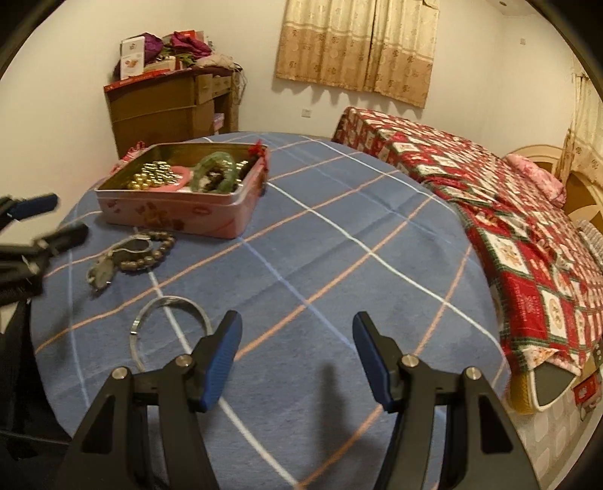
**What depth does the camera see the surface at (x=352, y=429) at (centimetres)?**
10.4cm from the camera.

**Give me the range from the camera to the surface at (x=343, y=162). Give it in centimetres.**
Roughly 38.5cm from the viewpoint.

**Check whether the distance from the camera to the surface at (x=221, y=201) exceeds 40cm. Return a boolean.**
false

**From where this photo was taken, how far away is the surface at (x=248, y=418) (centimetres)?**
It's roughly 10.8cm from the lens.

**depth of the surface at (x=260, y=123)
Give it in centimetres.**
The surface at (x=260, y=123) sits about 207.6cm away.

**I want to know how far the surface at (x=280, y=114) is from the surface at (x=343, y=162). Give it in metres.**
Straight line: 2.075m.

